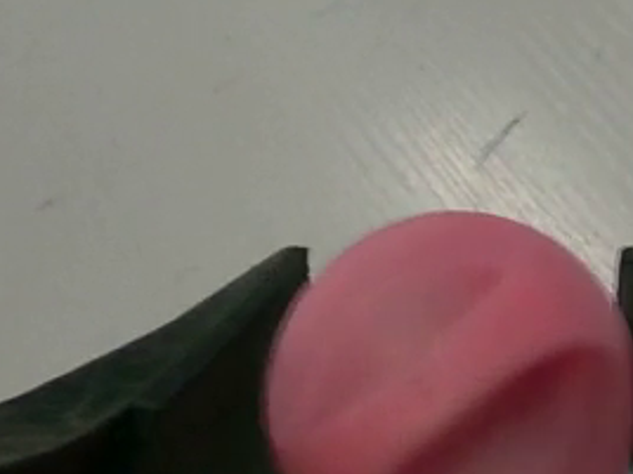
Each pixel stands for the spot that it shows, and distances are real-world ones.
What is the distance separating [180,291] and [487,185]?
0.087 meters

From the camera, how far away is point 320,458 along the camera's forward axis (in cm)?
10.6

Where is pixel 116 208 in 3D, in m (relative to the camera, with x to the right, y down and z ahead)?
(-0.054, -0.008, 0.272)

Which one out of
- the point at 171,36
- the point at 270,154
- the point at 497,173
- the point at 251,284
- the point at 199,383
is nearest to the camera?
the point at 199,383

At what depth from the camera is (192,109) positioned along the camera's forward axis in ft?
0.882

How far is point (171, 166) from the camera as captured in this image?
26.8cm

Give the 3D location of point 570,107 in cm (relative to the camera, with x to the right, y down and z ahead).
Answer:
(6.3, -3.2, 22.5)

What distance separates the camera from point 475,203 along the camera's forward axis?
0.755 ft

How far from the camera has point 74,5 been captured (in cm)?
29.3

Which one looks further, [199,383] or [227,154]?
[227,154]

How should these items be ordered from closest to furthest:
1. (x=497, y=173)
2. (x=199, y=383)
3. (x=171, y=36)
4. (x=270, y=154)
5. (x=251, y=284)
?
(x=199, y=383) → (x=251, y=284) → (x=497, y=173) → (x=270, y=154) → (x=171, y=36)

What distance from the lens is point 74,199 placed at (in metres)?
0.278

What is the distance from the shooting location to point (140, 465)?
0.287 ft

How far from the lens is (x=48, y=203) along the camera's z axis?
11.07 inches

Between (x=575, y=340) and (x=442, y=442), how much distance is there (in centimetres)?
1.9

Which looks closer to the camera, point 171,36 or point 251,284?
point 251,284

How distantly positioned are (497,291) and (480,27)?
5.81 inches

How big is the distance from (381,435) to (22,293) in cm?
19.5

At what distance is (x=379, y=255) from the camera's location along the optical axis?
4.40 inches

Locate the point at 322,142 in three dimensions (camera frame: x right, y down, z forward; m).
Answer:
(0.002, -0.025, 0.250)

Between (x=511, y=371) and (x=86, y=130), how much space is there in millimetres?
204
